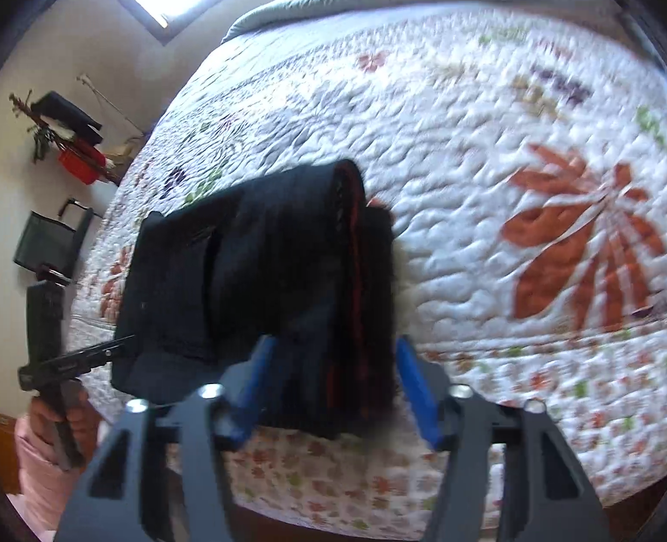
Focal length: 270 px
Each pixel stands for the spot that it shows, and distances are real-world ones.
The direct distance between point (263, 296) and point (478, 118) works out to 233 millimeters.
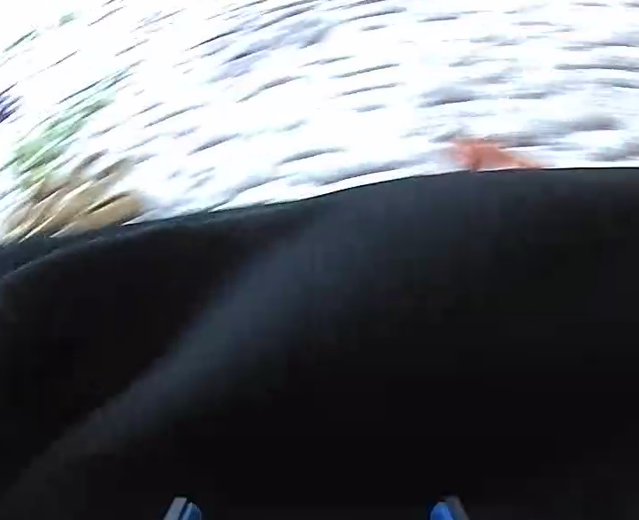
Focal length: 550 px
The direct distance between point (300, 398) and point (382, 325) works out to 27 millimeters.
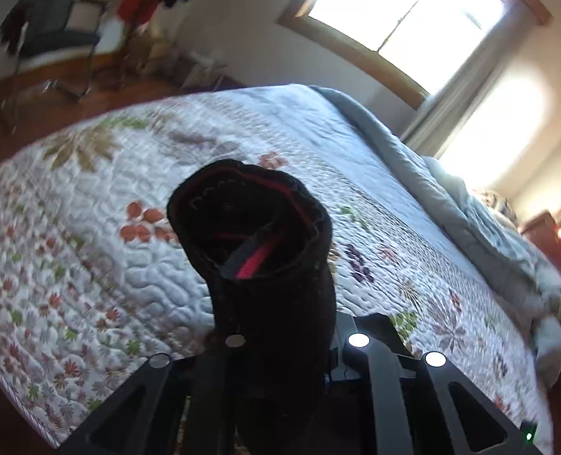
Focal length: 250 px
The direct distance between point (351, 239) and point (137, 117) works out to 464 millimeters.
